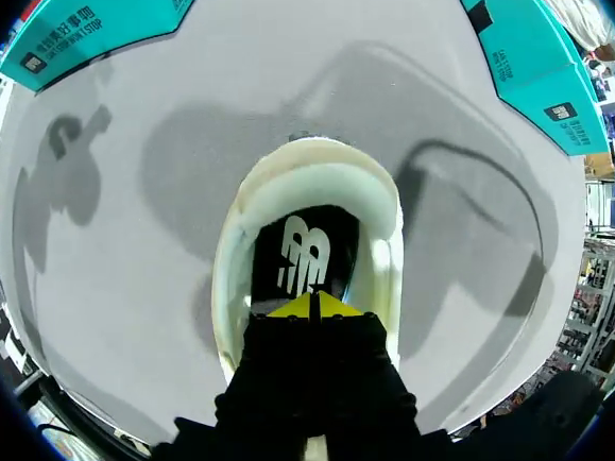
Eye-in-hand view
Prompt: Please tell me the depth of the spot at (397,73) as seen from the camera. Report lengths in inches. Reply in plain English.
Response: 6.4 inches.

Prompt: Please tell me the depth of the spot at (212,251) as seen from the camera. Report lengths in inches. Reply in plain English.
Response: 6.4 inches.

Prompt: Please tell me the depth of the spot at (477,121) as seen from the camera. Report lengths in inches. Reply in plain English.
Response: 7.0 inches.

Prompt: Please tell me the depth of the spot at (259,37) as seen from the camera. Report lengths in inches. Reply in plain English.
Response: 5.8 inches.

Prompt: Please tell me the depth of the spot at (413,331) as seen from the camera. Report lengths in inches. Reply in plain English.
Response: 7.5 inches.

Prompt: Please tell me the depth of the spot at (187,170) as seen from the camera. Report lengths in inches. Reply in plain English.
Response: 6.1 inches.

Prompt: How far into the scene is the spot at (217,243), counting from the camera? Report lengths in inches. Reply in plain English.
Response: Maybe 6.4 inches.

